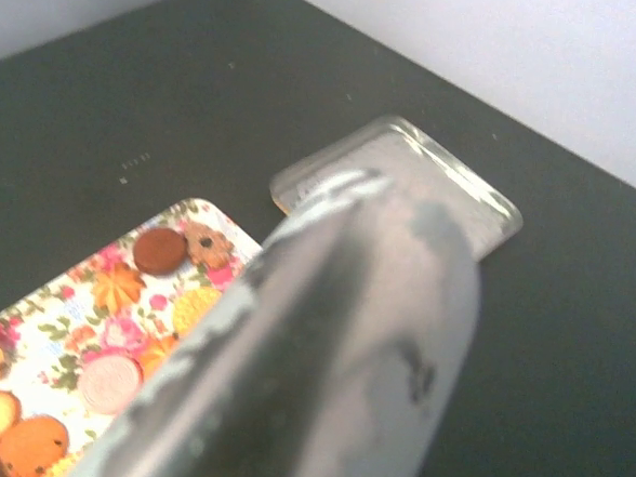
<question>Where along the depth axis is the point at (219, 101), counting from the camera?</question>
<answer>approximately 541 mm</answer>
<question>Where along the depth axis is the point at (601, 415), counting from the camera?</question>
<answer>approximately 366 mm</answer>
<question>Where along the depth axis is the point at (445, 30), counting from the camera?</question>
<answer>approximately 605 mm</answer>
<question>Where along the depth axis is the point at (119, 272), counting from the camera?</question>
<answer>approximately 373 mm</answer>
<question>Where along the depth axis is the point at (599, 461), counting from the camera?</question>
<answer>approximately 346 mm</answer>
